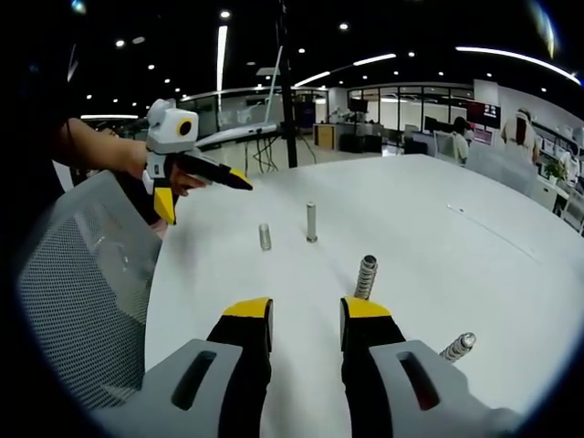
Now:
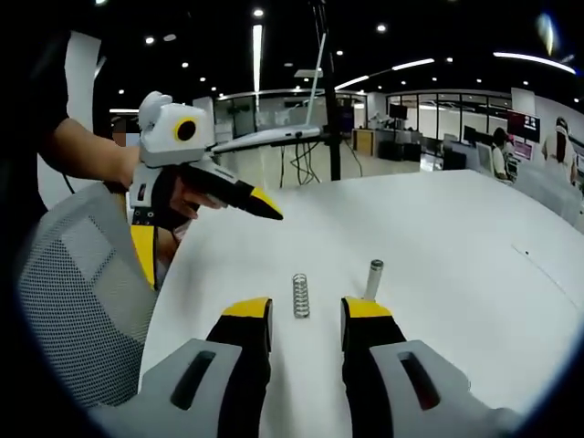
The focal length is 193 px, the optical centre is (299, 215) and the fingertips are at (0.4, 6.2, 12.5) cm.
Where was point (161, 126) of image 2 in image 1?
[167, 125]
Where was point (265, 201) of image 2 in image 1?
[237, 178]
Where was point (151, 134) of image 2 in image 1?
[160, 130]
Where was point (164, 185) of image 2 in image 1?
[167, 168]
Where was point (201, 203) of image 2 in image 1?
[191, 184]
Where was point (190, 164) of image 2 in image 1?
[185, 153]
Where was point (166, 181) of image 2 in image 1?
[168, 165]
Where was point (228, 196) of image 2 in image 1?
[212, 175]
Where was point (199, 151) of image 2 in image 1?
[192, 143]
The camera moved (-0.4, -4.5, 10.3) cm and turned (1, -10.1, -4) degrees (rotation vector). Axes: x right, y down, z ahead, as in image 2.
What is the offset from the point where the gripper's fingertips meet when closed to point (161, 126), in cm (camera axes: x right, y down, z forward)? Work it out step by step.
Same point in image 1: (167, 125)
Lens distortion: too large to triangulate
Estimated depth ≈ 13.6 cm
Right of the camera ≈ -13.2 cm
Down from the camera ≈ -8.5 cm
From the fingertips = (right, down, depth) − fingertips = (-13.2, -8.5, 13.6) − (0.4, 6.2, 12.5) = (-13.6, -14.7, 1.1) cm
Would closing now pinch that exact spot? no
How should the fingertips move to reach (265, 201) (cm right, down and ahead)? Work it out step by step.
Same point in image 1: (237, 178)
Lens distortion: too large to triangulate
Estimated depth ≈ 22.0 cm
Right of the camera = (x − centre x) × depth ÷ focal length = (265 − 299) × 22.0 ÷ 193 = -3.9 cm
Down from the camera = (y − centre y) × depth ÷ focal length = (201 − 215) × 22.0 ÷ 193 = -1.6 cm
From the fingertips = (right, down, depth) − fingertips = (-3.9, -1.6, 22.0) − (0.4, 6.2, 12.5) = (-4.3, -7.8, 9.5) cm
Would closing now pinch that exact spot? no
